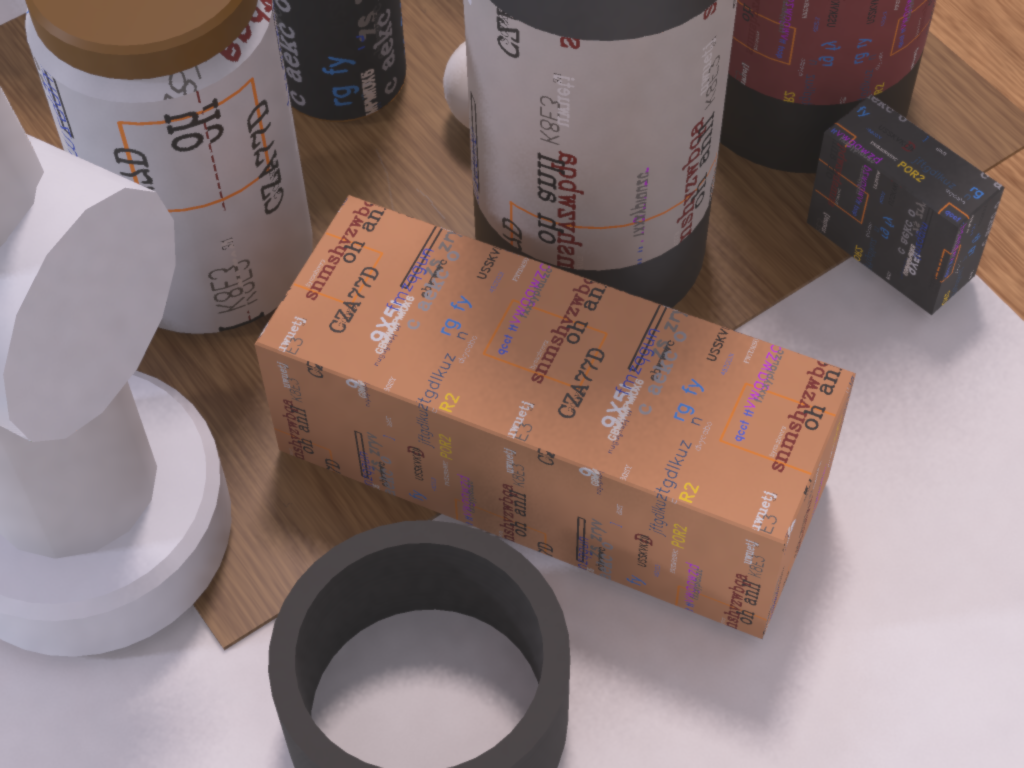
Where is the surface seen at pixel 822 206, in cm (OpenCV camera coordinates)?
(11.7, -6.7, 69.1)

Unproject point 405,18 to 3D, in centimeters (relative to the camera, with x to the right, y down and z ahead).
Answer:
(-4.5, -15.3, 76.8)

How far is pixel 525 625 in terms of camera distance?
1.936 feet

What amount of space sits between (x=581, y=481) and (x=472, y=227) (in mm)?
163

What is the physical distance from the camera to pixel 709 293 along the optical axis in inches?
27.14

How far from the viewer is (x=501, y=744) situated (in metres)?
0.545

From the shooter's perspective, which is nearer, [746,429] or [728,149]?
[746,429]

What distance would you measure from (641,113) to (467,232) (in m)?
0.142

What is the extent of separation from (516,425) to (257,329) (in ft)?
0.479

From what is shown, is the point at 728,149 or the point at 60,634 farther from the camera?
the point at 728,149

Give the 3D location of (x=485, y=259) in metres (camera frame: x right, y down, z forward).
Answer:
(-0.009, -0.042, 0.614)

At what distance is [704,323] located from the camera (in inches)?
23.56

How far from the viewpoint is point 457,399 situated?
0.584m

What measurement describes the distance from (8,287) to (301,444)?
194mm

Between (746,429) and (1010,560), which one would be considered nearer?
(746,429)

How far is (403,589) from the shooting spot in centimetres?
60.7

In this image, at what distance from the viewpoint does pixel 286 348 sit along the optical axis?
595mm

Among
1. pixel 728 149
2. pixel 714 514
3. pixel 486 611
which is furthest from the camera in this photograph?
pixel 728 149

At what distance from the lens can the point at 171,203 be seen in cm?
61.1

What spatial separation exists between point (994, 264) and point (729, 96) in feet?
3.911

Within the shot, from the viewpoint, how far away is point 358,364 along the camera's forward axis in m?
0.591

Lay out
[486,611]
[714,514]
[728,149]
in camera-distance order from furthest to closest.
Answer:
[728,149] → [486,611] → [714,514]

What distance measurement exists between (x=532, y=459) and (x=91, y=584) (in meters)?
0.147
